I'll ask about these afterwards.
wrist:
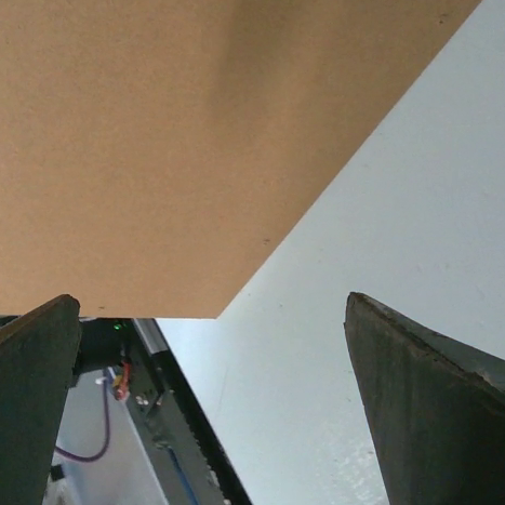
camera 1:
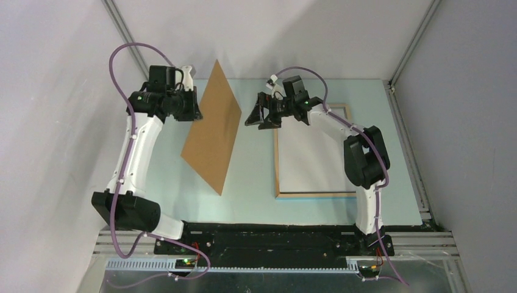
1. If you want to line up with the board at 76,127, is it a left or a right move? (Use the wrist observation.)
left
